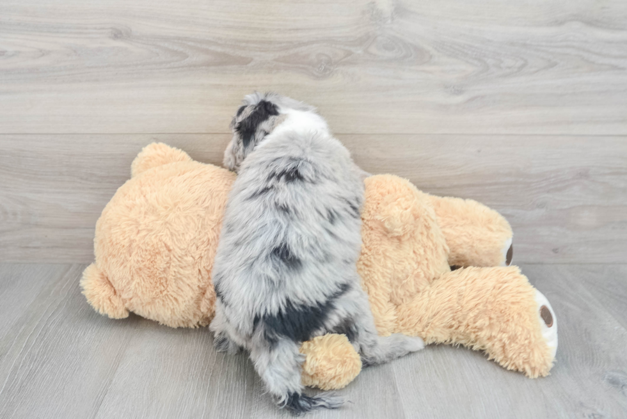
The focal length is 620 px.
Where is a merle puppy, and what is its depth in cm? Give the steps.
Position in the image: (292, 249)
Edges: (277, 96), (305, 411)
Size in the image = sqrt((305 - 277)^2 + (411 - 96)^2) = 316 px
Physical size: about 38.8 cm
Depth = focal length * physical size / size in the image = 620 * 38.8 / 316 = 76.1 cm
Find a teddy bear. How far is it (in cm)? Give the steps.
Position in the image: (390, 267)
Edges: (96, 232), (550, 306)
Size in the image = sqrt((550 - 96)^2 + (306 - 232)^2) = 460 px
Physical size: about 63.4 cm
Depth = focal length * physical size / size in the image = 620 * 63.4 / 460 = 85.5 cm
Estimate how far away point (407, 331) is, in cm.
84.1
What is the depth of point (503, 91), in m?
0.93
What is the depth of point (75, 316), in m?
0.93
